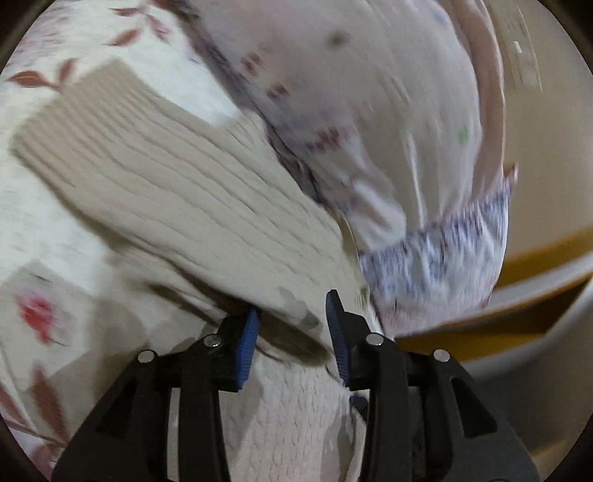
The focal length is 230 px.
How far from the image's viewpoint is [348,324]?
90mm

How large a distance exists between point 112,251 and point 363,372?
0.374 feet

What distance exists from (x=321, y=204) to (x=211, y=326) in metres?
0.203

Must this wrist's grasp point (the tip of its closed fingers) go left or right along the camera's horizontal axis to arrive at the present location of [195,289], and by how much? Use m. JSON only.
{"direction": "left", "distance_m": 0.051}

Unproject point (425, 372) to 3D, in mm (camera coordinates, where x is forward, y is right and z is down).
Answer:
(62, 47, 47)

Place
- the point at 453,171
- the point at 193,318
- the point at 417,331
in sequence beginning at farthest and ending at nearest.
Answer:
the point at 417,331
the point at 453,171
the point at 193,318

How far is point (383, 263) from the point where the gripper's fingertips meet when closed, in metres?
0.319

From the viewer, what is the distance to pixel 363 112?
6.78 inches

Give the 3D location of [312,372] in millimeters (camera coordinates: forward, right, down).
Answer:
(199, 18, 129)

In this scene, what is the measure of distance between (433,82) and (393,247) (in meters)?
0.305

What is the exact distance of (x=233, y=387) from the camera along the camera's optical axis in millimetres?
63

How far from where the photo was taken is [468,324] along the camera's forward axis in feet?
4.634

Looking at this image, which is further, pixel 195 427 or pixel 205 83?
pixel 205 83

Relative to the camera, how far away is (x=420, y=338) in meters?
1.620

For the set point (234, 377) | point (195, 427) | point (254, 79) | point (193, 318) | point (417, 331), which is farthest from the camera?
point (417, 331)

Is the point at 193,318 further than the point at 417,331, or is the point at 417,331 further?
the point at 417,331

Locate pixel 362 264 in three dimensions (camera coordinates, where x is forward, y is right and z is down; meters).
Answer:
(0.412, 0.126, 0.041)

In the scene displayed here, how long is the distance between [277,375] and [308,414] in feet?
0.235

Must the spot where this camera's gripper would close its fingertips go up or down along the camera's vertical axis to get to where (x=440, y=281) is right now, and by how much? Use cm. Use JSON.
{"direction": "down", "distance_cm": 5.1}

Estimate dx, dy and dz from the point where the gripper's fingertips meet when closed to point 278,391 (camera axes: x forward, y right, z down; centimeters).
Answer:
(1.8, -1.2, 8.0)

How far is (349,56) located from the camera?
0.135 metres

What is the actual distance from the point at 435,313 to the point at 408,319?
7.6 cm

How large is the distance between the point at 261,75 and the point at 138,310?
0.648 ft

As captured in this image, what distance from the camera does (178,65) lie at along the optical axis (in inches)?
4.78

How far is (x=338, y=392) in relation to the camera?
0.794ft

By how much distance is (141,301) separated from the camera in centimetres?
8.7

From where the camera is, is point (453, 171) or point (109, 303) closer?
point (109, 303)
